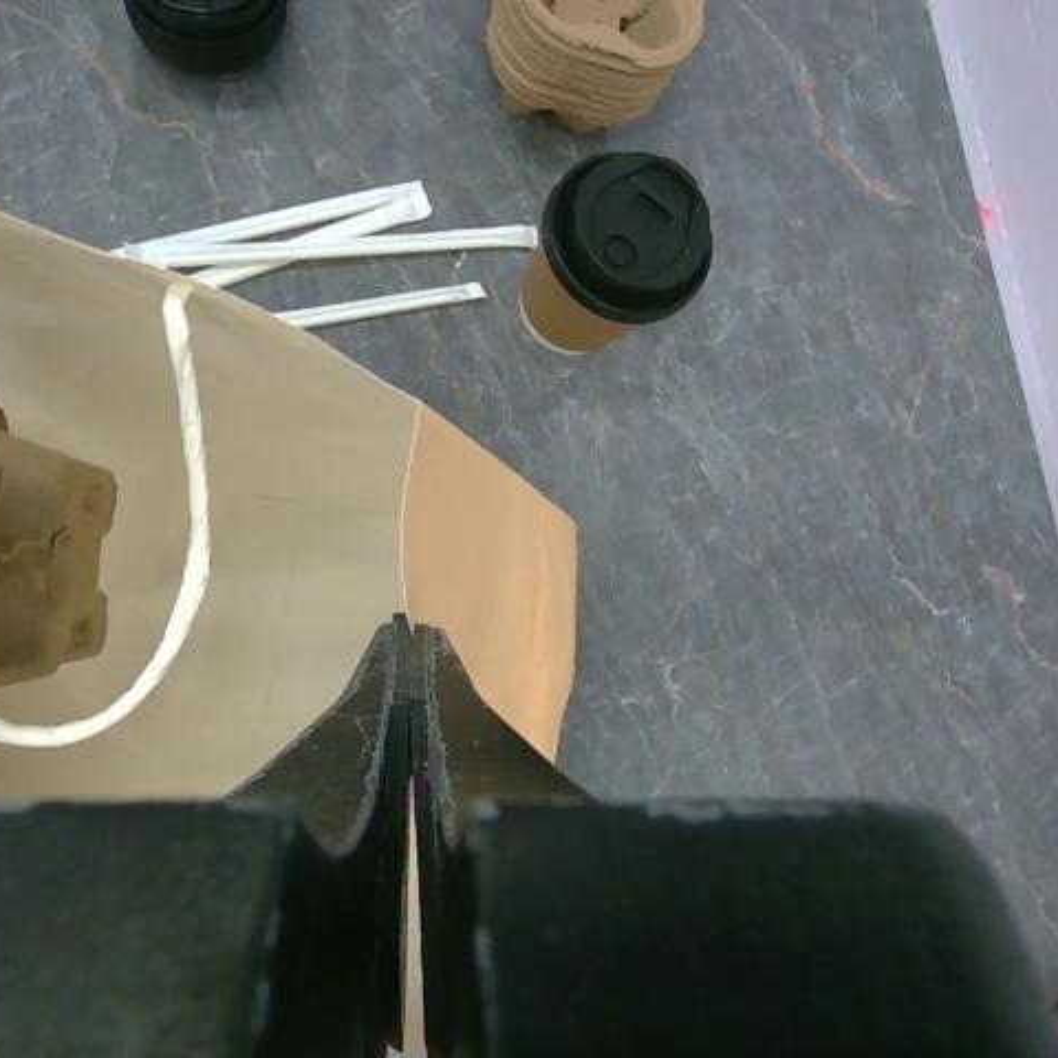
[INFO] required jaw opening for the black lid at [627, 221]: 8.3cm
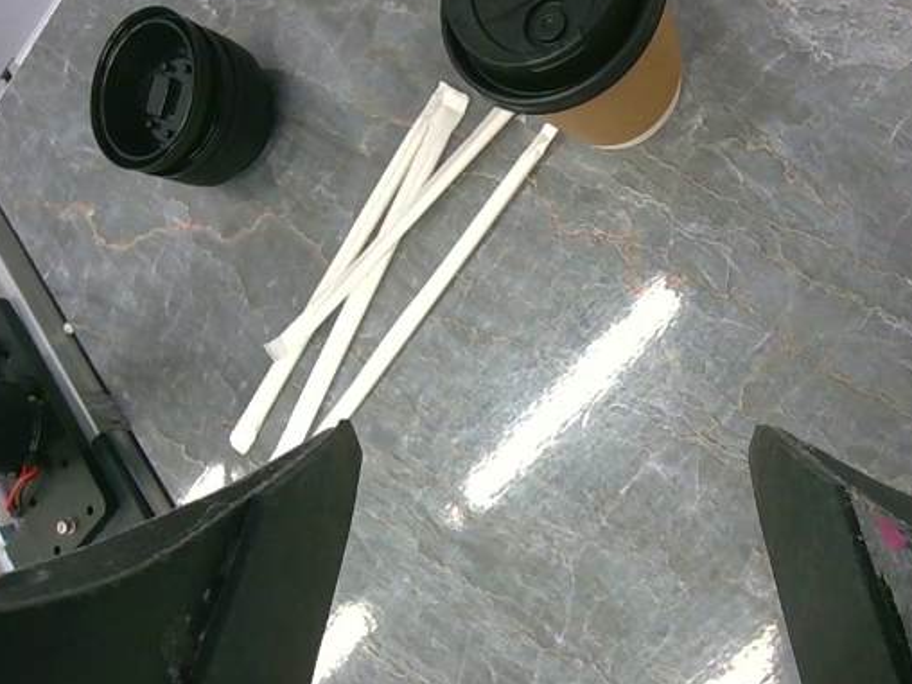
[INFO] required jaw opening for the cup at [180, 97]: 10.1cm
